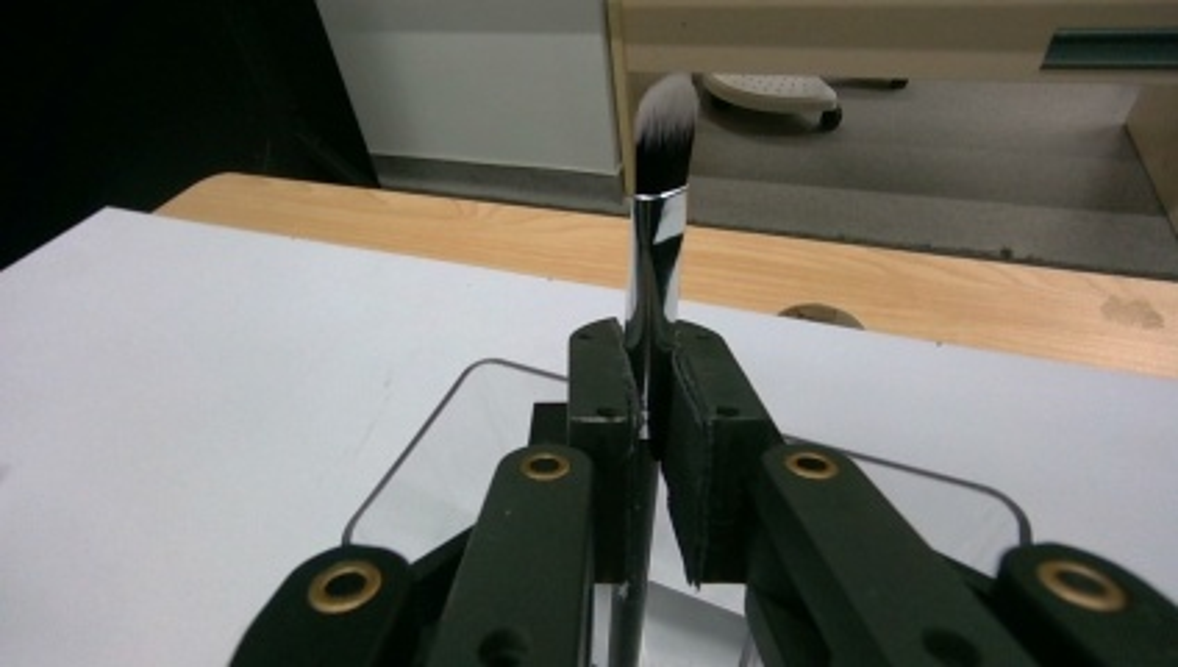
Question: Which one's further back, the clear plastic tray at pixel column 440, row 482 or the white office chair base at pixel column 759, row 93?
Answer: white office chair base

